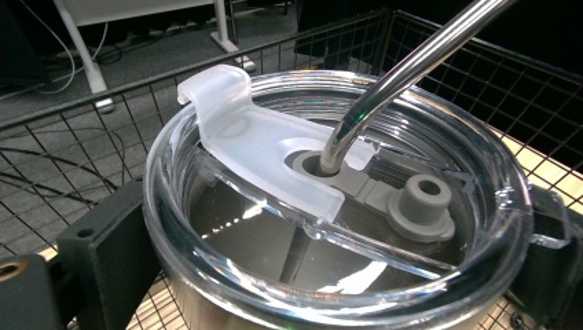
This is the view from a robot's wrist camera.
Pixel 226,26 vs pixel 40,33: how much deeper into the scene is the first? Answer: Around 0.53 meters.
How long would a straight line from pixel 264,30 to pixel 90,85 be? Answer: Around 1.12 meters.
Between pixel 22,157 and pixel 131,61, which is further from where the shot was taken? Answer: Pixel 131,61.
checking depth order, pixel 264,30 or pixel 90,85 nearer the camera? Answer: Pixel 90,85.
